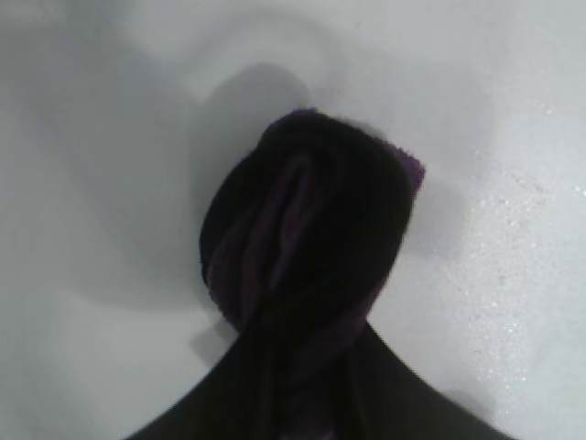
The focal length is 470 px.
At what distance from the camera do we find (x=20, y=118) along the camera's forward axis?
13.7cm

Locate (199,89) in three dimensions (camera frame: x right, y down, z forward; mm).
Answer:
(-27, -33, 129)

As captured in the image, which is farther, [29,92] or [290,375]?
[29,92]

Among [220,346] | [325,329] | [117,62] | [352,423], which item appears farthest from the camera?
[220,346]

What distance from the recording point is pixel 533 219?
0.130m

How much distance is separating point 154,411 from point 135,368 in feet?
0.059

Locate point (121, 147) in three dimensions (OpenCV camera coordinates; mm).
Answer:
(-50, -18, 136)

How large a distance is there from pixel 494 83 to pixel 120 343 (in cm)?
13.8

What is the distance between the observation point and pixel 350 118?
127 mm

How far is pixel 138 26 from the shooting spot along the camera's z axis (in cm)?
12.6

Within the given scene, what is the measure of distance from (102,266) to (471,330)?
116 millimetres

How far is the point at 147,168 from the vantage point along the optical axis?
0.451 feet

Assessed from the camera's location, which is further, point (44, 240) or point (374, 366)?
point (44, 240)

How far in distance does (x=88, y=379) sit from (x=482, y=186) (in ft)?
0.468

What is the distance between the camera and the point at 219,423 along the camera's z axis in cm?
6.7

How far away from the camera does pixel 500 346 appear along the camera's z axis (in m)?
0.145

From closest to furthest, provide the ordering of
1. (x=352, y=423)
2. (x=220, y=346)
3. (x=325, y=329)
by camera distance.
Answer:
(x=352, y=423) → (x=325, y=329) → (x=220, y=346)

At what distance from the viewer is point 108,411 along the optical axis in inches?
6.56

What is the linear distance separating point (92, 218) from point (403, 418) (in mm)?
112

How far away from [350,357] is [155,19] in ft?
0.323

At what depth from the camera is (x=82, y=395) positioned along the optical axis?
166mm

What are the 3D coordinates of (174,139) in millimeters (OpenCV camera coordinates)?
(-35, -20, 134)

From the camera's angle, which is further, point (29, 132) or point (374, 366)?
point (29, 132)
